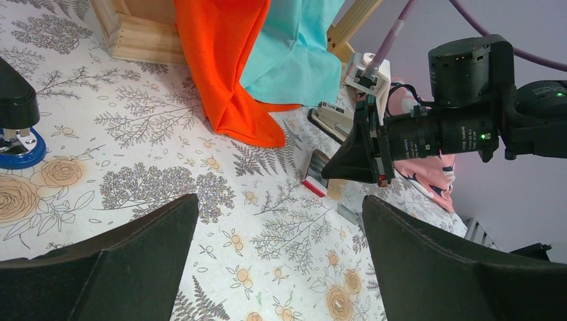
**Question:** What's the z-distance of the stapler at column 22, row 143 from the camera (mm)?
**Answer:** 220 millimetres

**Question:** is the stapler at column 22, row 143 left of the jaws
(yes/no)
**Answer:** Yes

